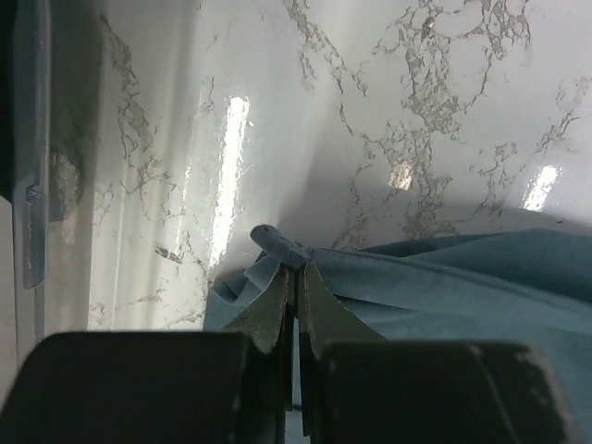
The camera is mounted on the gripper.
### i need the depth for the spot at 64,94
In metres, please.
0.193 metres

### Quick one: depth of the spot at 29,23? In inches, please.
3.9 inches

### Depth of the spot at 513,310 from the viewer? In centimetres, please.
18.7 centimetres

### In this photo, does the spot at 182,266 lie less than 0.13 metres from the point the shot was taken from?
no

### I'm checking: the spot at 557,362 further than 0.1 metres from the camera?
yes

